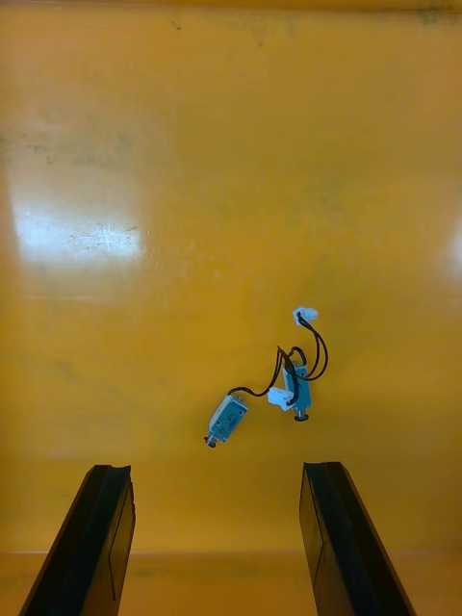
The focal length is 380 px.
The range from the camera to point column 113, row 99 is 17 cm.
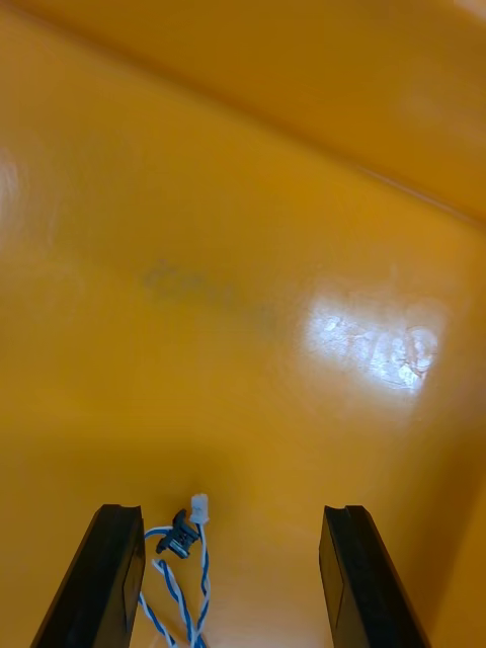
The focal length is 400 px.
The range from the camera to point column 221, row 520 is 14 cm.
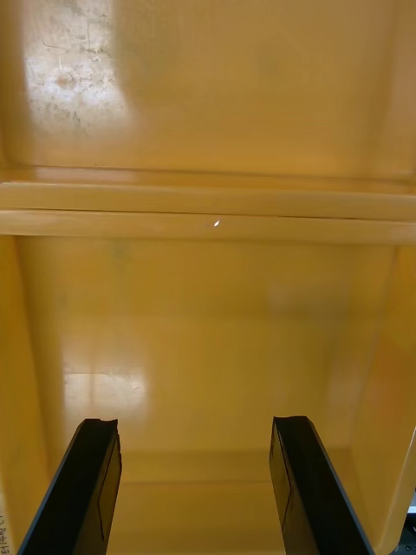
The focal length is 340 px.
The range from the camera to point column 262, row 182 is 24 cm.
